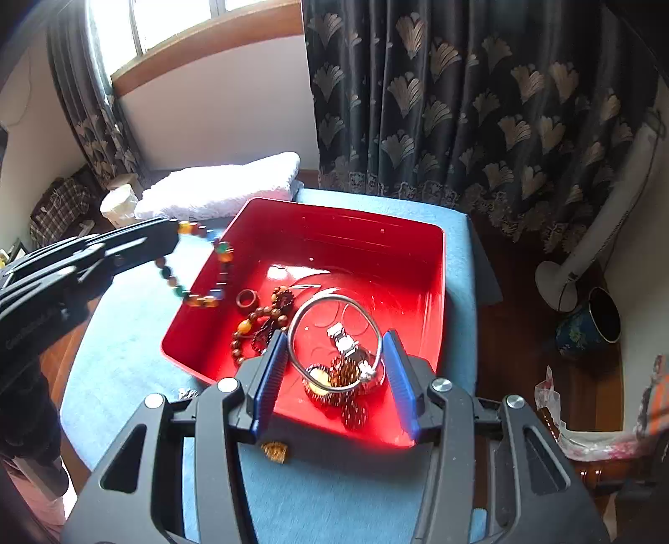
Which has the larger depth value, the spot at [425, 245] or the spot at [244, 428]?
[A] the spot at [244, 428]
[B] the spot at [425, 245]

B

quick check: the spot at [210, 142] or the spot at [256, 93] closer to cam?
[A] the spot at [256, 93]
[B] the spot at [210, 142]

A

As seen in the photo, which lies farther from the camera: the spot at [281, 246] or the spot at [302, 122]?
[A] the spot at [281, 246]
[B] the spot at [302, 122]

B

Estimate, in the real 3D scene, the distance from the spot at [302, 122] to the spot at [244, 428].
[A] 168.8 centimetres
[B] 108.6 centimetres

B

Could you work out the distance between the spot at [210, 142] and the spot at [481, 229]?
[A] 34.4 centimetres
[B] 136.2 centimetres
[C] 68.5 centimetres
[D] 17.3 centimetres

B

Looking at this photo, what's the depth of the spot at [481, 229]?
[A] 65.6 centimetres
[B] 43.1 centimetres
[C] 99.7 centimetres
[D] 151.6 centimetres

C

